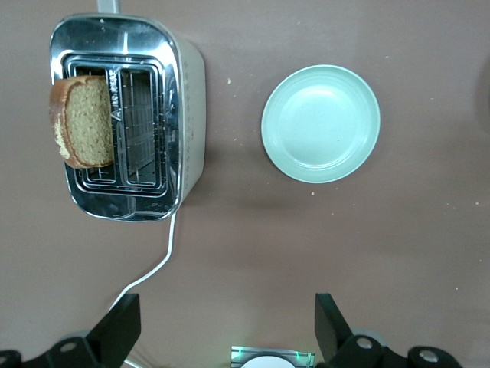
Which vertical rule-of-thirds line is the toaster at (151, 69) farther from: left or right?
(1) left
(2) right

(2) right

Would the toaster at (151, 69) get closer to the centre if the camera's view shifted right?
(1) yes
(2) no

(2) no

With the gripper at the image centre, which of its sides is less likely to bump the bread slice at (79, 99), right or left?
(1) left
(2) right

(2) right

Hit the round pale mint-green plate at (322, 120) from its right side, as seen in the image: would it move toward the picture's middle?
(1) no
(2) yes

(2) yes

